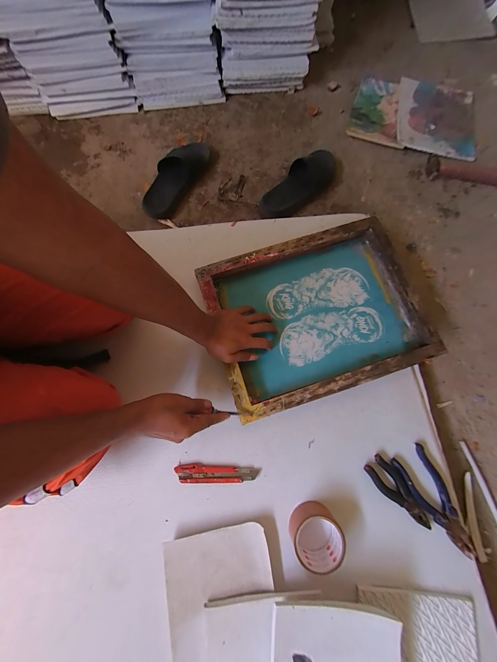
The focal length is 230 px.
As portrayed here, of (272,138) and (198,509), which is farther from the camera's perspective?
(272,138)

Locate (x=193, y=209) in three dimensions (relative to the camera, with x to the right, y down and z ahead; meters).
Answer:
(-0.160, -0.355, 0.677)

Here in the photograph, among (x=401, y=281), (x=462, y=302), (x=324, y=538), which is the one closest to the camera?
(x=324, y=538)

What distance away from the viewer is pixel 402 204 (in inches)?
26.99

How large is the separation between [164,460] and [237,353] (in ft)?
0.856

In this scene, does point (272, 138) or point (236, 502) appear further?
point (272, 138)

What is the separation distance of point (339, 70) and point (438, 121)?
361 mm

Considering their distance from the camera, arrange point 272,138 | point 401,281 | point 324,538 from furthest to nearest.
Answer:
1. point 272,138
2. point 401,281
3. point 324,538

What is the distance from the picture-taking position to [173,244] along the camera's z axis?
58.4cm

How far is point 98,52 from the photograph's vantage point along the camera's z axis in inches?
24.65

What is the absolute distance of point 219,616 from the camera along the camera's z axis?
38.7cm

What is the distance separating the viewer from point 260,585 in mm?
407

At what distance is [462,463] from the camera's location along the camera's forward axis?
0.517 m

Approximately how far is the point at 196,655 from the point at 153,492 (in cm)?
24.6

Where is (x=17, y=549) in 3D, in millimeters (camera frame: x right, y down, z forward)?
(-424, 400, 425)

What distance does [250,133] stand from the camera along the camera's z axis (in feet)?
2.378

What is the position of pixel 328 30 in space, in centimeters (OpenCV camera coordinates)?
(26.5, -99.7, 76.8)

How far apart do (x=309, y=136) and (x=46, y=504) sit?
1.158 metres

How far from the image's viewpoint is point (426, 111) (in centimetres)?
70.5

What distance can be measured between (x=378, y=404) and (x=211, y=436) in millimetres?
357

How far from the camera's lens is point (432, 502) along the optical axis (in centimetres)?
43.6

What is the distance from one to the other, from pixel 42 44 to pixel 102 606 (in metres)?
1.259

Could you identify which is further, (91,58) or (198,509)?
(91,58)
